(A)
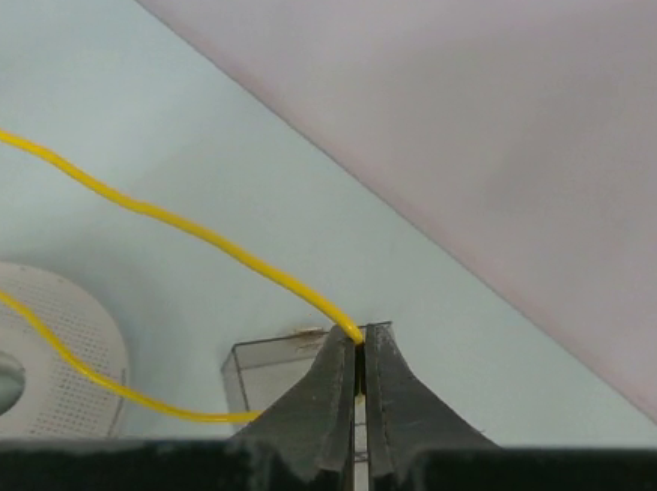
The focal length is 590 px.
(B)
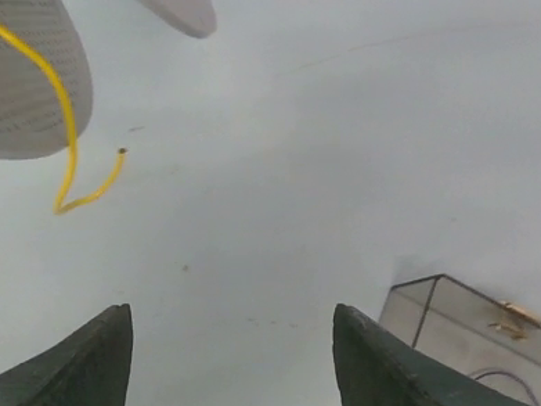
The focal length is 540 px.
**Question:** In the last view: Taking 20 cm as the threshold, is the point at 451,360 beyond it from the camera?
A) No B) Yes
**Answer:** B

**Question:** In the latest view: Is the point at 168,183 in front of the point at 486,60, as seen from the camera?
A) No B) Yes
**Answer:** B

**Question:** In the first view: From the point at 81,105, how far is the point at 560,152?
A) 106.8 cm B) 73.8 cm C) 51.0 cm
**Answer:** C

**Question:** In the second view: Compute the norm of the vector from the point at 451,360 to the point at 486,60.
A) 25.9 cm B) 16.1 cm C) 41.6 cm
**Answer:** A

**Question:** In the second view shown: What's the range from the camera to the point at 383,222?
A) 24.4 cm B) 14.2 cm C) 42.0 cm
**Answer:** C

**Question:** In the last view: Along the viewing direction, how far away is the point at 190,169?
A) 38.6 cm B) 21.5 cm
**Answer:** A

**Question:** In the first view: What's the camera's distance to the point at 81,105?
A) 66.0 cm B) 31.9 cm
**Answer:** A

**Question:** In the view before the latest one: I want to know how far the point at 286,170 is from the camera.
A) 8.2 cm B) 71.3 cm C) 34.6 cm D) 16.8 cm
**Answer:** B

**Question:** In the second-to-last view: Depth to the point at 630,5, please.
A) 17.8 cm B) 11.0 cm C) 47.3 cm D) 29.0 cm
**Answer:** C

